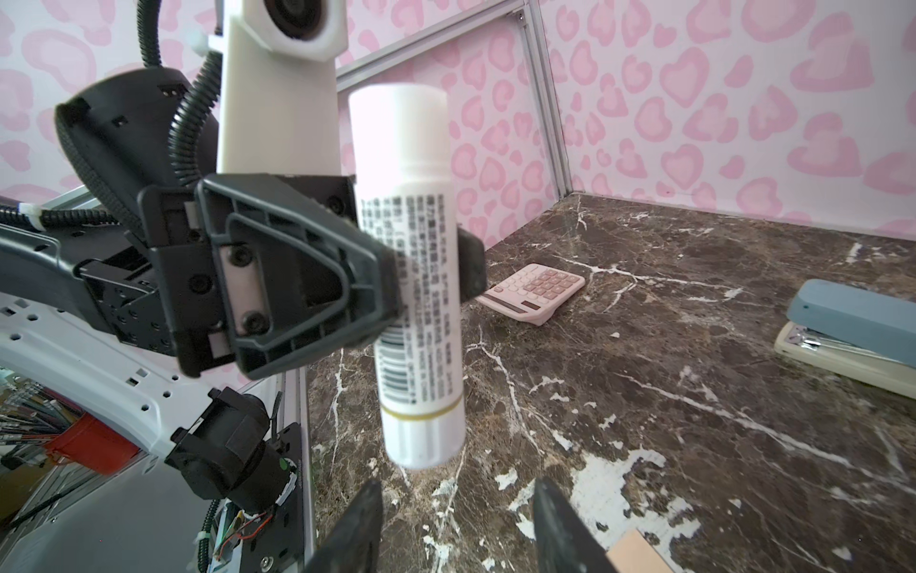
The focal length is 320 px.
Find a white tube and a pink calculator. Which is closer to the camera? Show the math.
White tube: at (399, 114), depth ≈ 6.9 cm
Pink calculator: at (529, 295), depth ≈ 49.7 cm
Comparison: 6.9 < 49.7
Closer to the camera: white tube
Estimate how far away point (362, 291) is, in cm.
7.5
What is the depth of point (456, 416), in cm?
9.0
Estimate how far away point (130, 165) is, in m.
0.152
